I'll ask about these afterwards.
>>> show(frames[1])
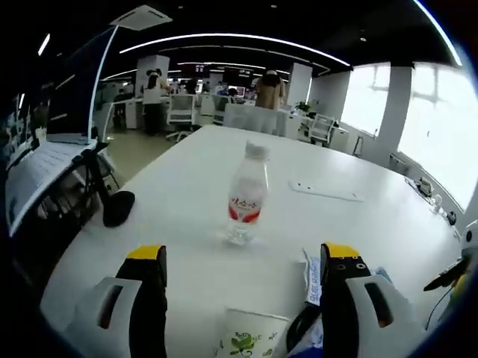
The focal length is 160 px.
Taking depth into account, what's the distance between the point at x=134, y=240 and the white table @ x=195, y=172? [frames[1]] 0.266 metres
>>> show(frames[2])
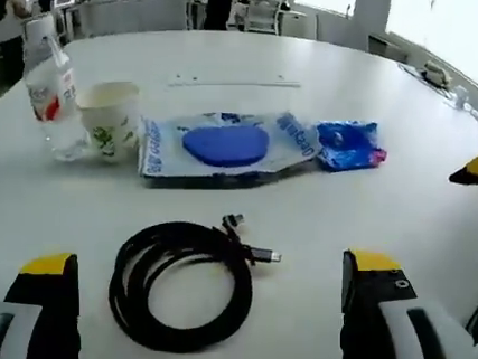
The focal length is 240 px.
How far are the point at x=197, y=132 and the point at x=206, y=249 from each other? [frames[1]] 0.684 metres
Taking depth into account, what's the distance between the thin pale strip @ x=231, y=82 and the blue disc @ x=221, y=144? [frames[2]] 0.228 metres
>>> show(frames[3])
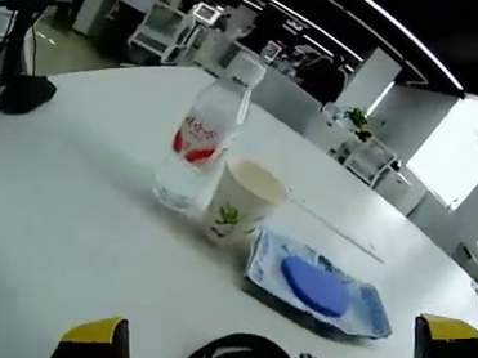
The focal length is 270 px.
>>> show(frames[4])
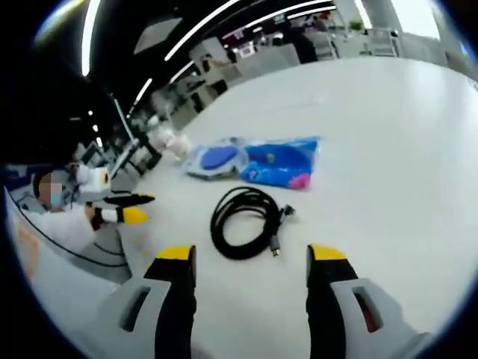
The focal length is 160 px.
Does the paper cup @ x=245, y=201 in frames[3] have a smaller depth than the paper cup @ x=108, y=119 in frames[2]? no
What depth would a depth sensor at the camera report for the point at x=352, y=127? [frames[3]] 3.368 metres
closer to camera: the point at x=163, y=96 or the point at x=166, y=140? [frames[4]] the point at x=166, y=140
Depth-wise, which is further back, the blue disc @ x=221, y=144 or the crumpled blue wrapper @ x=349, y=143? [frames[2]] the crumpled blue wrapper
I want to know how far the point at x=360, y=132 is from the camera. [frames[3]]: 3.365 metres
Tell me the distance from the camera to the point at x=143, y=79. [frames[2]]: 0.419 metres
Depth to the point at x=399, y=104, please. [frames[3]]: 5.136 metres
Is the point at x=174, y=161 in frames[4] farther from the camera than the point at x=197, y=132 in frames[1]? no
